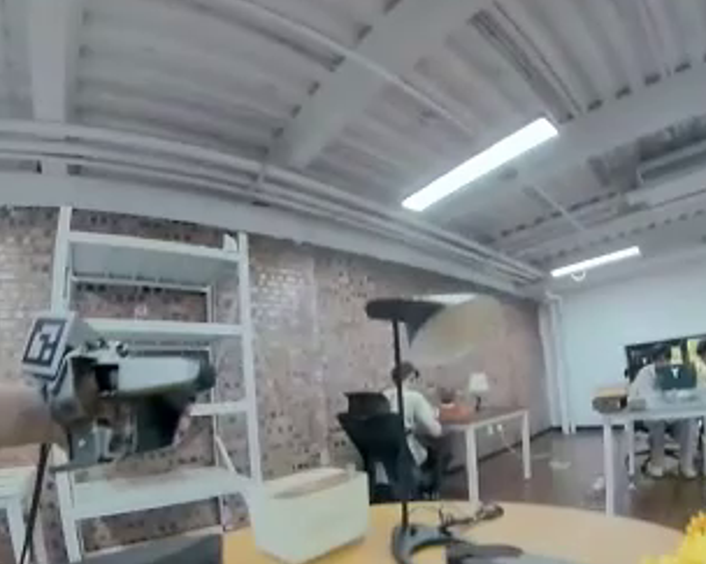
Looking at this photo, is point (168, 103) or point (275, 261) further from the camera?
point (275, 261)

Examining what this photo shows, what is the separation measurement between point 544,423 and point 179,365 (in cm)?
569.1

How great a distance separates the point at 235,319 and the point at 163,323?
91.6cm

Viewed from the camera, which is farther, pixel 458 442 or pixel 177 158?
pixel 458 442

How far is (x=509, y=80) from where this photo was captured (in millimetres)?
2200

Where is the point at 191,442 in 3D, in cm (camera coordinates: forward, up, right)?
(195.1, -98.8, -104.4)

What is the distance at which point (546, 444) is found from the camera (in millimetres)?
3903

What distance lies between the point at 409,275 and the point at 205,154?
233.1 centimetres

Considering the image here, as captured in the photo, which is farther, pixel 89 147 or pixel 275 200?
pixel 275 200

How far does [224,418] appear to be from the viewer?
2166 millimetres

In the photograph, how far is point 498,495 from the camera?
239.9cm

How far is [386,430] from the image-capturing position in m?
1.950

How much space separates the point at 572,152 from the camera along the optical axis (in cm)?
251.6

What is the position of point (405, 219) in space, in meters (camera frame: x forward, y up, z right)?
(3.250, 0.572, 0.469)

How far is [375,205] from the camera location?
2955mm

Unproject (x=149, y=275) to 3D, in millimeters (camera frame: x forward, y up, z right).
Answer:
(2029, 89, -1251)

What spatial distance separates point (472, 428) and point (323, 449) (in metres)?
1.148

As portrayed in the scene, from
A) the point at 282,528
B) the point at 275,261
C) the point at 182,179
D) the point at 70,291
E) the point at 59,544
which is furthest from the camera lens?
the point at 275,261

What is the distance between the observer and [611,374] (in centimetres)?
419.5

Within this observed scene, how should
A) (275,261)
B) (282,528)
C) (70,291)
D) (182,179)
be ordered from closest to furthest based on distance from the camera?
1. (282,528)
2. (70,291)
3. (182,179)
4. (275,261)

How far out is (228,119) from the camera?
239.1 centimetres

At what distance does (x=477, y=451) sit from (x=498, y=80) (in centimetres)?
351.1

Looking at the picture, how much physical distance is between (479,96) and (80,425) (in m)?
2.773
